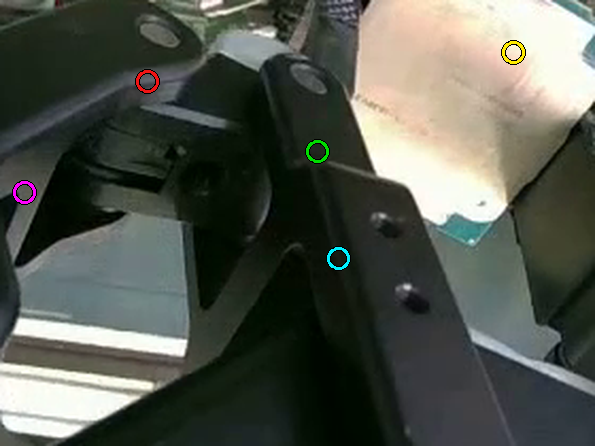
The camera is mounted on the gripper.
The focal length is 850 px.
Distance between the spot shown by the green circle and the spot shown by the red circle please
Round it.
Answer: ~2 centimeters
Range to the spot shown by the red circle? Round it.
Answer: ~10 centimeters
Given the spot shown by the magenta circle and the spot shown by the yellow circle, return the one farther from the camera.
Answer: The spot shown by the yellow circle
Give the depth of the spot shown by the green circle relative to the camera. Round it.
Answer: ~10 centimeters
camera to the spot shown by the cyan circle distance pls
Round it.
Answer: ~8 centimeters
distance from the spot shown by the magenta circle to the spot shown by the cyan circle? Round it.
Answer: ~3 centimeters
